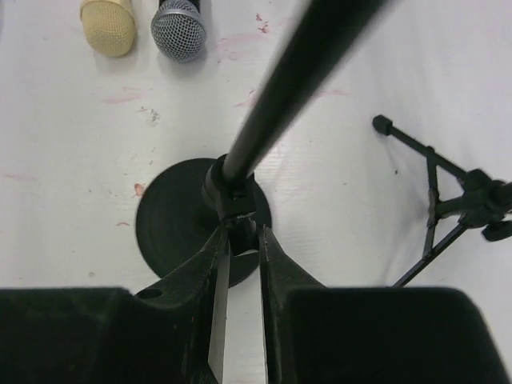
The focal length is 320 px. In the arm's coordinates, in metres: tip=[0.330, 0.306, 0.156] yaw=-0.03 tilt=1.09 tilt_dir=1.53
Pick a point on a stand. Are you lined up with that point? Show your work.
Stand: pixel (484, 204)
Where the gripper would land, going straight down: (245, 235)
Error right in the image ≈ 0.162 m
Error up in the image ≈ 0.025 m
Image right, in the arm's axes = (cos(yaw), sin(yaw)) = (cos(-0.03), sin(-0.03)) = (1.000, -0.030)
Image up, in the arm's axes = (-sin(yaw), cos(yaw)) = (0.030, 1.000)
Move = error right × image right + error up × image up = 0.162 × (1.000, -0.030) + 0.025 × (0.030, 1.000) = (0.163, 0.020) m
Target = tip + move = (0.330, 0.306) + (0.163, 0.020) = (0.493, 0.326) m
Distance to move = √(0.163² + 0.020²) = 0.164 m
Lined up (within 0.02 m)? 0.164 ≥ 0.02, so no
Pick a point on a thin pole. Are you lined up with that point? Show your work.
Thin pole: pixel (330, 27)
Where the gripper would land, going straight down: (245, 235)
Error right in the image ≈ 0.014 m
Error up in the image ≈ 0.022 m
Image right, in the arm's axes = (cos(yaw), sin(yaw)) = (cos(-0.03), sin(-0.03)) = (1.000, -0.030)
Image up, in the arm's axes = (-sin(yaw), cos(yaw)) = (0.030, 1.000)
Move = error right × image right + error up × image up = 0.014 × (1.000, -0.030) + 0.022 × (0.030, 1.000) = (0.015, 0.022) m
Target = tip + move = (0.330, 0.306) + (0.015, 0.022) = (0.345, 0.328) m
Distance to move = √(0.015² + 0.022²) = 0.027 m
Lined up (within 0.02 m)? 0.027 ≥ 0.02, so no
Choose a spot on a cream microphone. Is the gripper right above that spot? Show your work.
Cream microphone: pixel (107, 19)
Where the gripper would land, going straight down: (245, 235)
Error right in the image ≈ -0.127 m
Error up in the image ≈ 0.204 m
Image right, in the arm's axes = (cos(yaw), sin(yaw)) = (cos(-0.03), sin(-0.03)) = (1.000, -0.030)
Image up, in the arm's axes = (-sin(yaw), cos(yaw)) = (0.030, 1.000)
Move = error right × image right + error up × image up = -0.127 × (1.000, -0.030) + 0.204 × (0.030, 1.000) = (-0.121, 0.208) m
Target = tip + move = (0.330, 0.306) + (-0.121, 0.208) = (0.209, 0.514) m
Distance to move = √((-0.121)² + 0.208²) = 0.241 m
Lined up (within 0.02 m)? 0.241 ≥ 0.02, so no
